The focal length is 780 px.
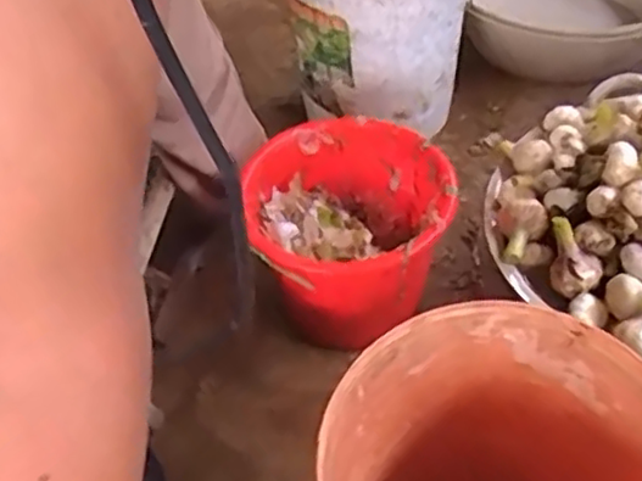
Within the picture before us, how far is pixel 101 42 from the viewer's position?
8.47 inches

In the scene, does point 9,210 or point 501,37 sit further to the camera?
point 501,37

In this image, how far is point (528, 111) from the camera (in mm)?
1481

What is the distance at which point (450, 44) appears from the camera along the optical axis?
4.365 feet

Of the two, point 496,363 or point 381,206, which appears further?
point 381,206

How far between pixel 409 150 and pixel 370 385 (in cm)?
49.4

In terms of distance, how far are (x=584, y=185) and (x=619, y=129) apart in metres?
0.088

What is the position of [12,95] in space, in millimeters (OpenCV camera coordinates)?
(-83, -39, 212)

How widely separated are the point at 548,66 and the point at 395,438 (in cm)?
94.8

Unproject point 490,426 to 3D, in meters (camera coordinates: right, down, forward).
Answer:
(0.197, 0.216, 0.899)

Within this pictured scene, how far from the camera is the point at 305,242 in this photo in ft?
3.497

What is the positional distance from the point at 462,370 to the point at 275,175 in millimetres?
465

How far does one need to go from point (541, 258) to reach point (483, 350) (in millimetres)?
341

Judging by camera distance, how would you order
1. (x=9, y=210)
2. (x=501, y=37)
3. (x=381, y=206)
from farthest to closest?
(x=501, y=37) > (x=381, y=206) > (x=9, y=210)

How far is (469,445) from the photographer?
3.038ft

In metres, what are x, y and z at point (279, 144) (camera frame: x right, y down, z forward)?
(-0.060, -0.141, 1.134)

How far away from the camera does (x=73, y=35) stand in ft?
0.684

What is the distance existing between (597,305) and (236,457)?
1.679 ft

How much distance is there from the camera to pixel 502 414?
0.882 m

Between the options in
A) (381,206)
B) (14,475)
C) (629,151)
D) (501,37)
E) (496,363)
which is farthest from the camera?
(501,37)

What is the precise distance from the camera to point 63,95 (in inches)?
8.43

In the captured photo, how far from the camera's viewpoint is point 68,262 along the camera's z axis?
0.788ft
